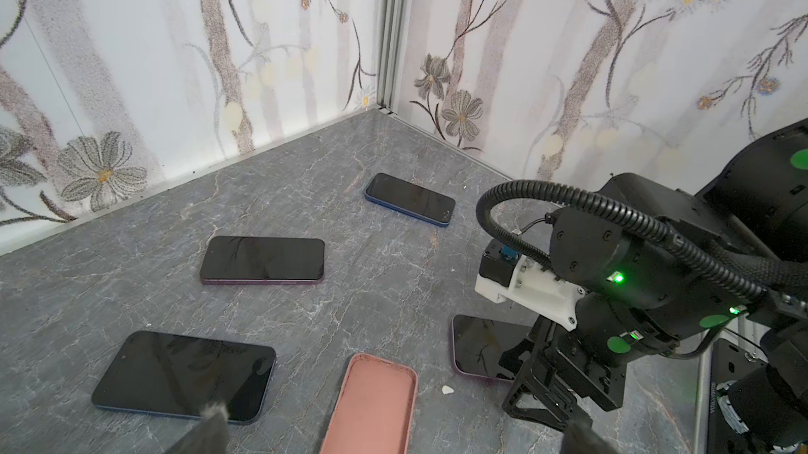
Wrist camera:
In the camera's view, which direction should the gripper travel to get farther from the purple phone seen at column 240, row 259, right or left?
right
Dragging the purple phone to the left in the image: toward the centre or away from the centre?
away from the centre
